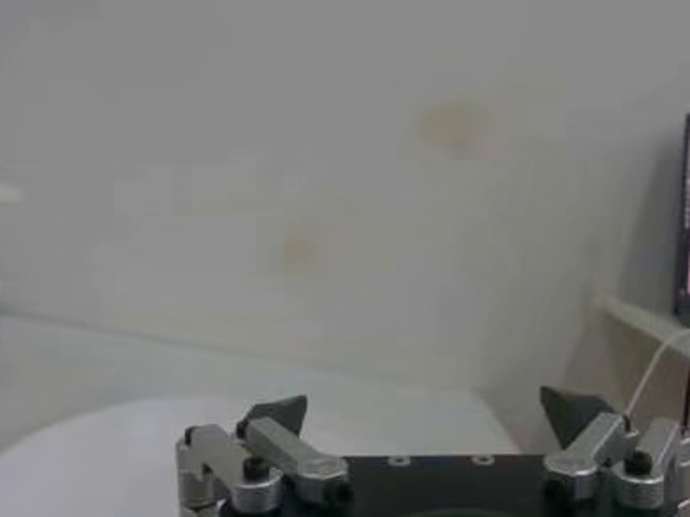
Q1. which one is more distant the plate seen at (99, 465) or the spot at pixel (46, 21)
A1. the spot at pixel (46, 21)

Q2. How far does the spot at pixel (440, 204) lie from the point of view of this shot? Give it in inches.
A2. about 27.6 inches

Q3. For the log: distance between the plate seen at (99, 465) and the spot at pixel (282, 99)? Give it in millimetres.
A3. about 421 millimetres

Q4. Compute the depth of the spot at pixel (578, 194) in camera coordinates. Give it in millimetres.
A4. about 711 millimetres

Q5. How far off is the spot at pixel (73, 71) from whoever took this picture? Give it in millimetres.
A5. about 668 millimetres

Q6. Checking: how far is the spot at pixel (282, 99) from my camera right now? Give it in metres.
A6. about 0.667 metres

